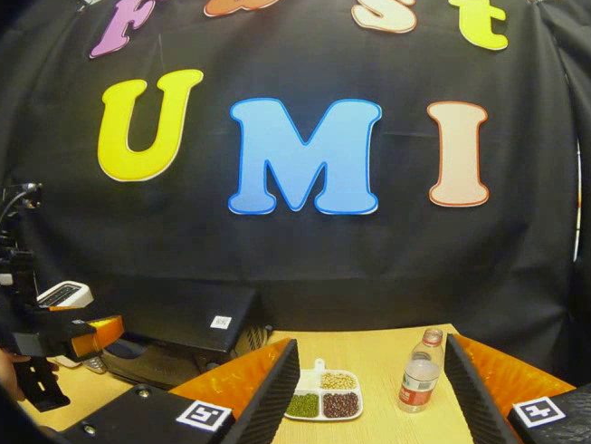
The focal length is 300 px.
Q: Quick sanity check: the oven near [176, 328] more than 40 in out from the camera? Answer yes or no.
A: no
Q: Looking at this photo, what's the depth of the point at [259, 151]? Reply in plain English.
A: Looking through the camera, the point at [259, 151] is about 24.7 in away.
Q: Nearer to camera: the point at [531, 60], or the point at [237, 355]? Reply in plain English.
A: Looking at the point at [531, 60] and the point at [237, 355], the camera sits closer to the point at [237, 355].
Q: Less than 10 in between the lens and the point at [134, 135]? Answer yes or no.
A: no
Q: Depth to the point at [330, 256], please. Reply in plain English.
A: Along the camera's viewing axis, the point at [330, 256] is 26.2 in out.
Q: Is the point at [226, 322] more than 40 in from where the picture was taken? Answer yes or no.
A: no
